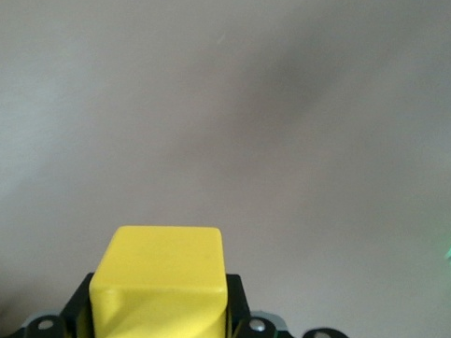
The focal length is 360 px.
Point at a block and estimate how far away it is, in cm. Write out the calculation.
Pixel: (159, 297)
Edge pixels: (91, 305), (226, 305)
Size in pixels = 226 − 91 = 135 px
Physical size ≈ 4.9 cm
Distance from the camera = focal length × physical size / size in pixels = 360 × 4.9 / 135 = 13.1 cm
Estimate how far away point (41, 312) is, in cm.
49.6
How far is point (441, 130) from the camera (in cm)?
49.8
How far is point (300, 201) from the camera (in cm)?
50.1
